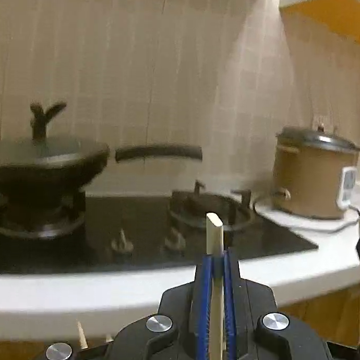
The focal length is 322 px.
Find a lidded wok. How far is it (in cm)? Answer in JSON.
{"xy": [42, 159], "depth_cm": 47.3}
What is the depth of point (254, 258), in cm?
59.0
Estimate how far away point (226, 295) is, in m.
0.091
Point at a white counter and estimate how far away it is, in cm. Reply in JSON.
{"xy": [94, 295], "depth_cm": 40.1}
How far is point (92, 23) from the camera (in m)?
0.790
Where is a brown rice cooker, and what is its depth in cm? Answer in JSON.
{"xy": [311, 175], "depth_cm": 86.7}
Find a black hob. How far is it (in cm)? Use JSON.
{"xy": [136, 243], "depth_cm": 57.6}
